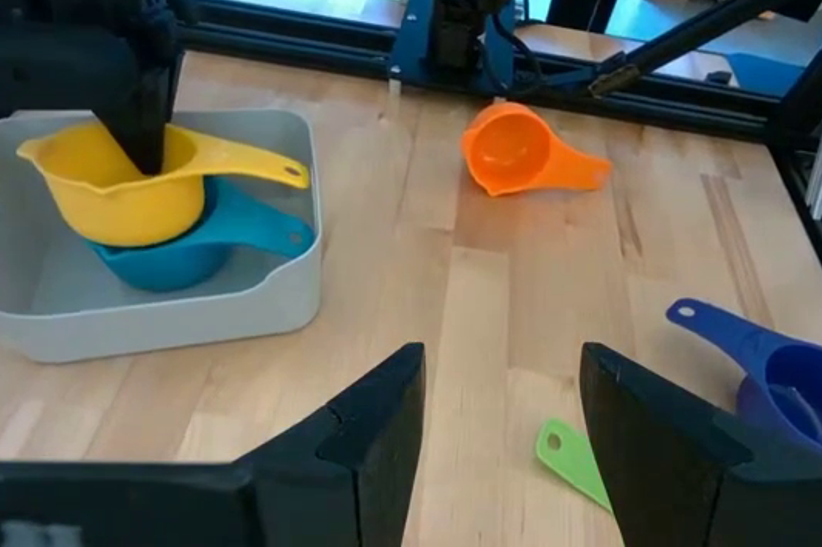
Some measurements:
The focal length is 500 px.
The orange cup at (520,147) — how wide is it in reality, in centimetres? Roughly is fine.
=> About 6 centimetres.
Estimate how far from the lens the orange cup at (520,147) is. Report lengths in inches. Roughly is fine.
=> About 17 inches.
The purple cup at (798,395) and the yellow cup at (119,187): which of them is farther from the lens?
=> The purple cup.
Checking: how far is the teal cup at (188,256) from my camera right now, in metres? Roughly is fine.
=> About 0.32 metres.
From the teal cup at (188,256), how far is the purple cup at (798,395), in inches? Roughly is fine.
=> About 16 inches.
